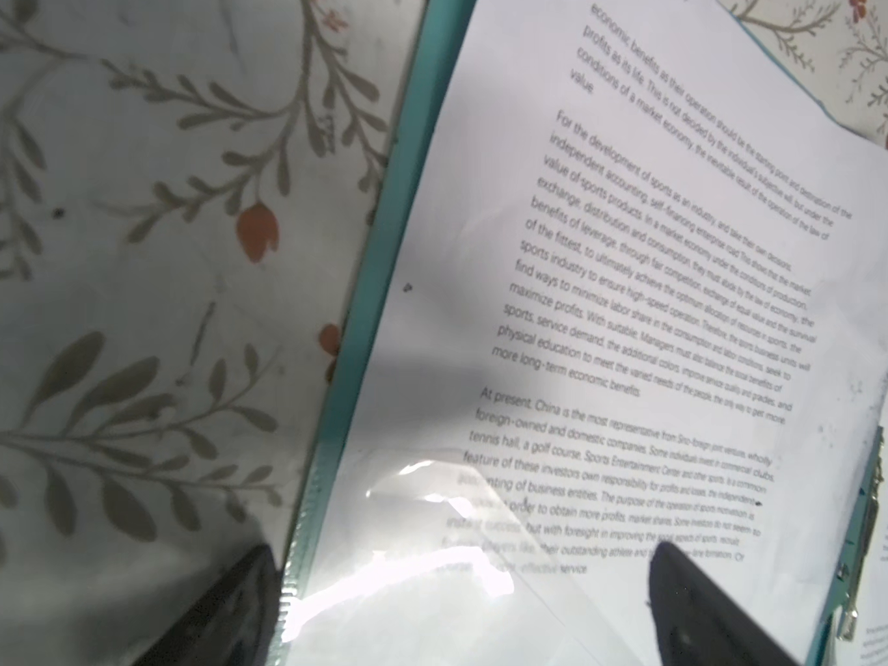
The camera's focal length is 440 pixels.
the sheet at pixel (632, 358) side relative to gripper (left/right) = Right.
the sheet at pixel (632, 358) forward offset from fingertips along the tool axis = 5.8 cm.
